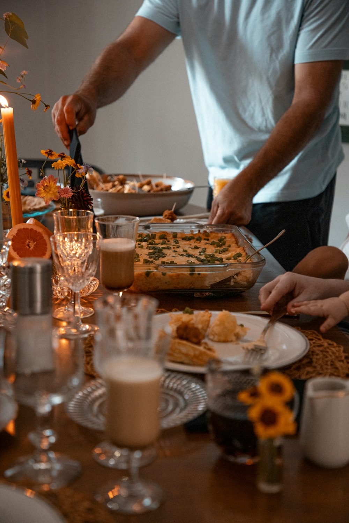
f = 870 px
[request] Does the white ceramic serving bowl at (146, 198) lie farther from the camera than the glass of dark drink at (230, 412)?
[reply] Yes.
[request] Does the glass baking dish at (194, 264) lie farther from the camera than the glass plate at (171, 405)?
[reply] Yes.
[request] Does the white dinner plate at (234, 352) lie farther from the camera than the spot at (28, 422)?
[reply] Yes.
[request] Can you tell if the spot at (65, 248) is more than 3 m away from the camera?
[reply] No.
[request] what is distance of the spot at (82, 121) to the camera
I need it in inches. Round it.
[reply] Roughly 75 in.
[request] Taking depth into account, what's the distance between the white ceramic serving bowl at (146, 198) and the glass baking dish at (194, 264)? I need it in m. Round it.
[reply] Roughly 0.73 m.
